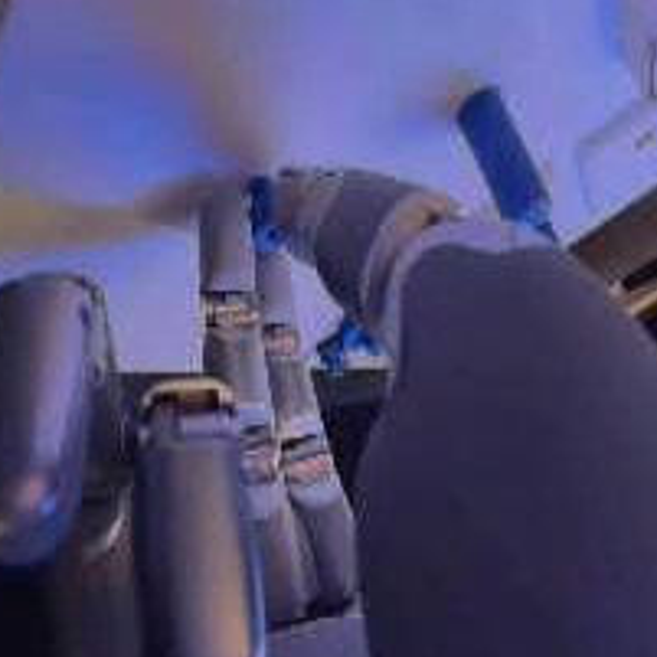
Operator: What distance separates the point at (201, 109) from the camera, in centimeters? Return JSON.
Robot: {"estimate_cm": 10.5}
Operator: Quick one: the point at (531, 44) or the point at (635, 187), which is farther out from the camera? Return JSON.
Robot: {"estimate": "point at (635, 187)"}
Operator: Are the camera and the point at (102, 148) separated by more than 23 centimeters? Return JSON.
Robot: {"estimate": false}
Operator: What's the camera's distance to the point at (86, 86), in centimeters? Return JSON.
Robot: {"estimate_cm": 8.6}
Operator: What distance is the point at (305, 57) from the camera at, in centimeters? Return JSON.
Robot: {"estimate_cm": 10.6}
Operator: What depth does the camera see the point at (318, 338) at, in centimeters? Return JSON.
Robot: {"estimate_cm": 28.9}
